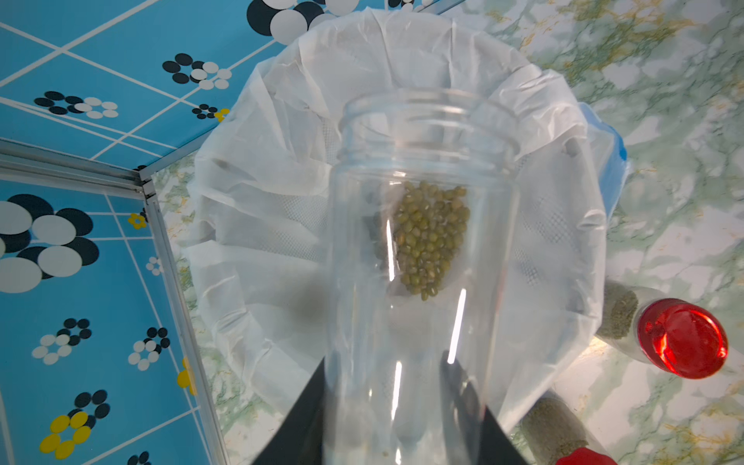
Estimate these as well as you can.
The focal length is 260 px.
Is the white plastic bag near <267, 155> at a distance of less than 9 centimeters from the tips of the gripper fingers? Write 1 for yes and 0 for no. 0
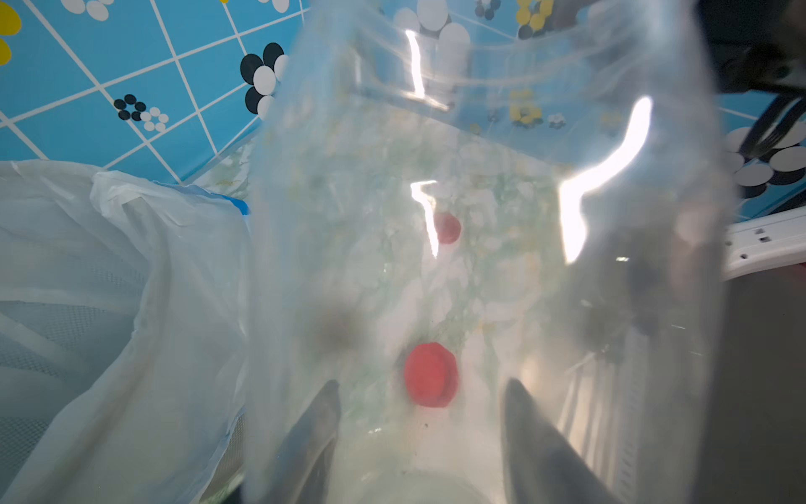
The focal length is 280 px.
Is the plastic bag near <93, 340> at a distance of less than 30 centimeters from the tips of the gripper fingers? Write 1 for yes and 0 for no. 0
